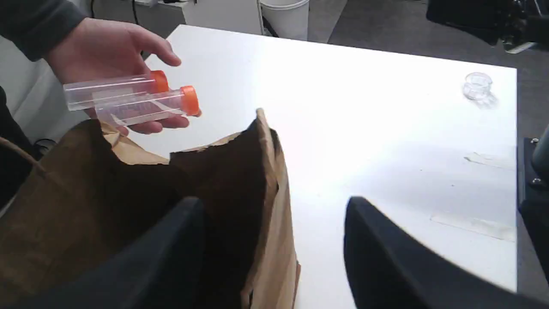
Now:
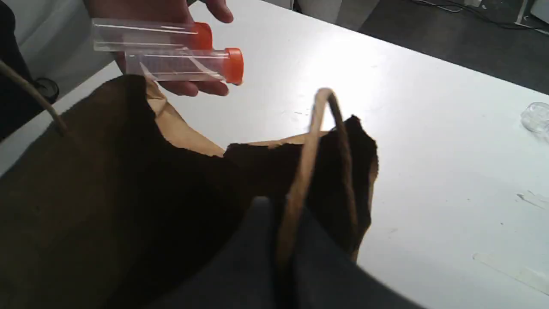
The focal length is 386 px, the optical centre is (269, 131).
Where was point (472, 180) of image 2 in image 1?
[423, 153]
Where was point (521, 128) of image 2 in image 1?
[463, 99]
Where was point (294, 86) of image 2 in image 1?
[259, 101]
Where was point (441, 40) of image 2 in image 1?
[411, 28]
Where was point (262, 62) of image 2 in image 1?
[228, 86]
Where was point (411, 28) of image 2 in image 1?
[381, 23]
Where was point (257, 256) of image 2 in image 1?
on the gripper
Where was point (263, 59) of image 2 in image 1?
[229, 83]
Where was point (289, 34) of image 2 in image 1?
[250, 56]
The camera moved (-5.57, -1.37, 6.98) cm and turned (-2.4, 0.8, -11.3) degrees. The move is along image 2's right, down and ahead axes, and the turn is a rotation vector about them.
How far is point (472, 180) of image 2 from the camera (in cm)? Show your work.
Same point in image 1: (423, 153)
Lens distortion: small
Corrected for the turn = (423, 153) rotated by (2.4, -0.8, 11.3) degrees = (411, 166)
Disparity in x = 411 − 472 = -61 px
Pixels from centre = 411 − 269 = 142 px
Depth = (focal length × move right − pixels from centre × move ahead) ÷ disparity = (386 × (-5.57) − 142 × 6.98) ÷ (-61) = (-2150.02 − 991.16) ÷ (-61) = -3141.18 ÷ (-61) = 51.5 cm
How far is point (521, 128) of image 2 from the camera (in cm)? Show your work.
Same point in image 1: (463, 99)
Lens distortion: small
Corrected for the turn = (463, 99) rotated by (2.4, -0.8, 11.3) degrees = (461, 121)
Disparity in x = 461 − 521 = -60 px
Pixels from centre = 461 − 269 = 192 px
Depth = (focal length × move right − pixels from centre × move ahead) ÷ disparity = (386 × (-5.57) − 192 × 6.98) ÷ (-60) = (-2150.02 − 1340.16) ÷ (-60) = -3490.18 ÷ (-60) = 58.2 cm
